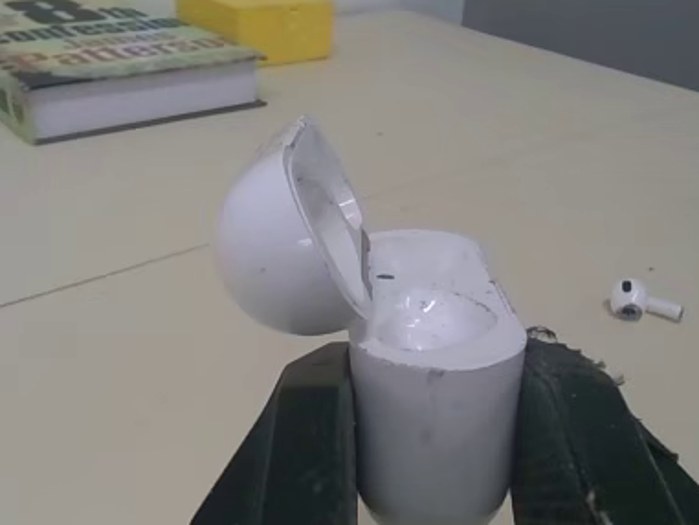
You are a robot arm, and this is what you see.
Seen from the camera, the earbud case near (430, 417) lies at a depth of 0.076 m.
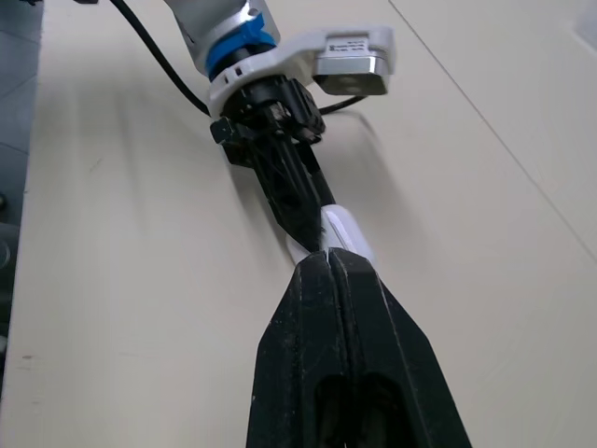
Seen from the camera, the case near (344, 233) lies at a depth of 0.203 m.
